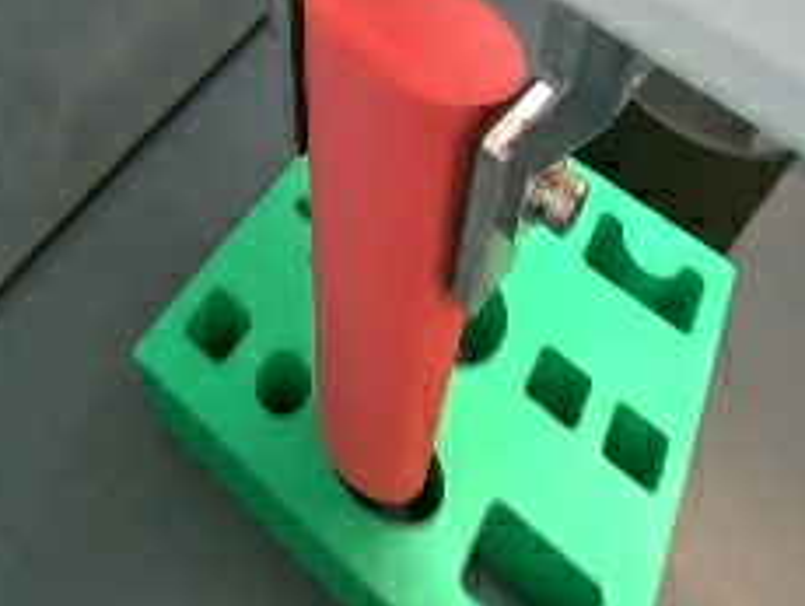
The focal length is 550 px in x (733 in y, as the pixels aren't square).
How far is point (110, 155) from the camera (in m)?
0.357
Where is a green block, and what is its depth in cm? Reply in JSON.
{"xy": [565, 446], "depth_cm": 24.6}
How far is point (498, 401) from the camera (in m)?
0.254
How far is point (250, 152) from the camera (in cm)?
38.1
